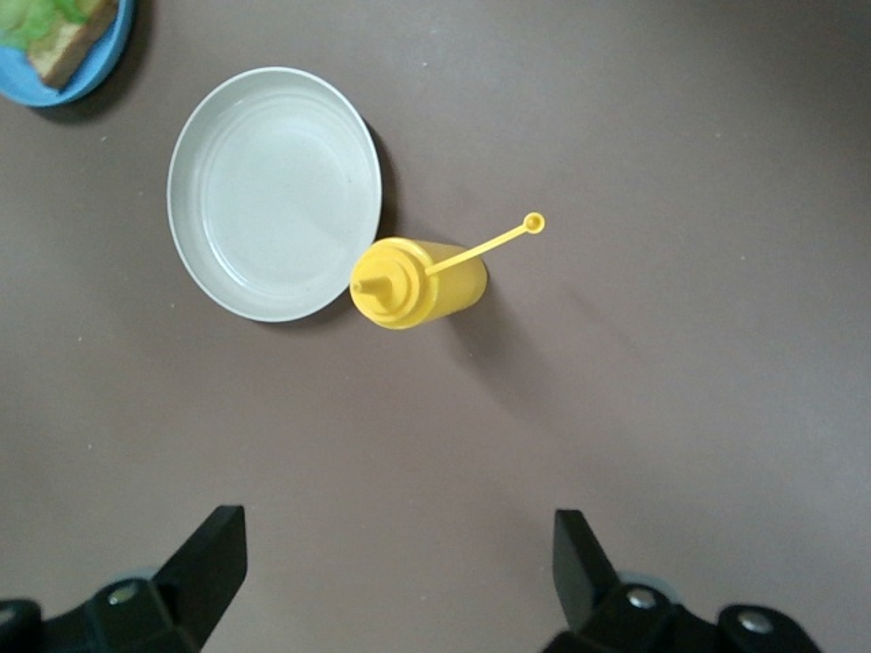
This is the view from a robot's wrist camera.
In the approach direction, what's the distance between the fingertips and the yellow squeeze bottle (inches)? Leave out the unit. 4.0
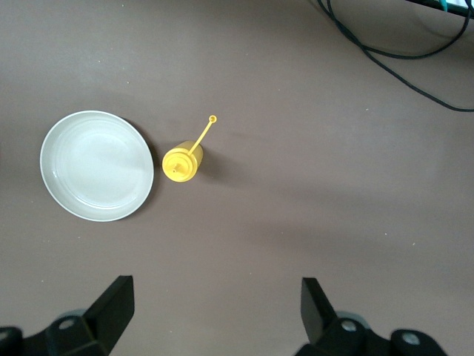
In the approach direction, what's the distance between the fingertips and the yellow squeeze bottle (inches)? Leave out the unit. 8.9
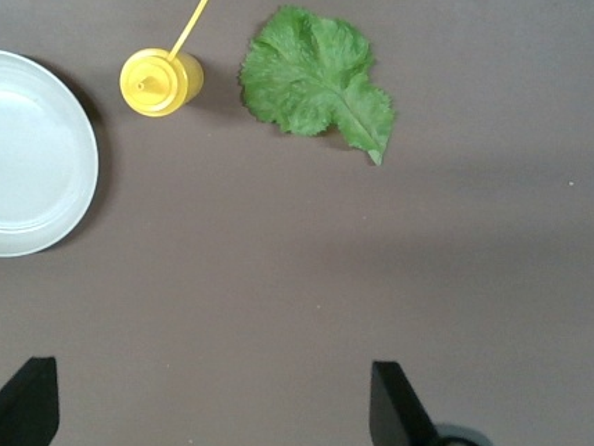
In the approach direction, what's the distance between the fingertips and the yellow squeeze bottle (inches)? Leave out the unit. 8.4
